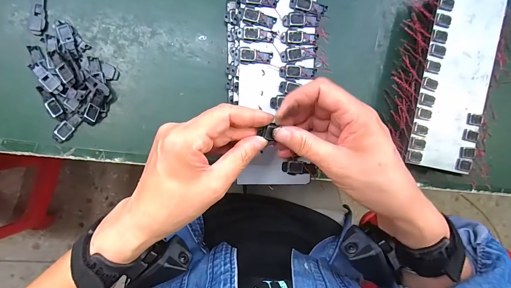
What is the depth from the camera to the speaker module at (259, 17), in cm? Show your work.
Edges: (238, 12), (276, 22)
Real size across the line of sight ≈ 4.1 cm
Size in the image = √((276 - 238)² + (22 - 12)²) = 39 px
Focal length ≈ 270 px
Distance from the camera = focal length · real size / size in the image = 270 · 4.1 / 39 = 28.4 cm
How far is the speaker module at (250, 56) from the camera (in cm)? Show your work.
Edges: (233, 55), (272, 55)
Real size across the line of sight ≈ 4.1 cm
Size in the image = 272 - 233 = 39 px
Distance from the camera = focal length · real size / size in the image = 270 · 4.1 / 39 = 28.4 cm
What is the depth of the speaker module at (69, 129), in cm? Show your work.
Edges: (55, 140), (80, 116)
Real size across the line of sight ≈ 3.6 cm
Size in the image = √((80 - 55)² + (140 - 116)²) = 35 px
Distance from the camera = focal length · real size / size in the image = 270 · 3.6 / 35 = 27.8 cm
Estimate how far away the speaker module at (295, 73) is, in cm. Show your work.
Edges: (279, 71), (315, 73)
Real size across the line of sight ≈ 3.9 cm
Size in the image = √((315 - 279)² + (73 - 71)²) = 36 px
Distance from the camera = focal length · real size / size in the image = 270 · 3.9 / 36 = 29.2 cm
